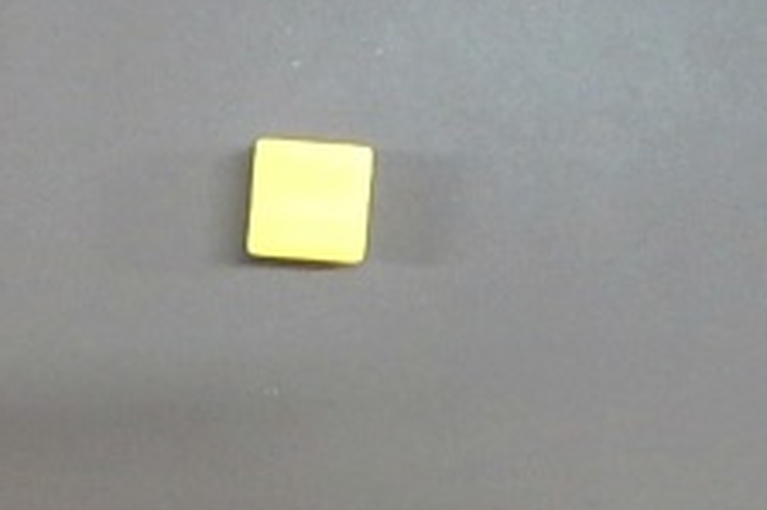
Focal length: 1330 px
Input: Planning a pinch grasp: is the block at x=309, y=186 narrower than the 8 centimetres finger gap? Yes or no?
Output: Yes.
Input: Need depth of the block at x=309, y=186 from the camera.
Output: 56.6 centimetres.
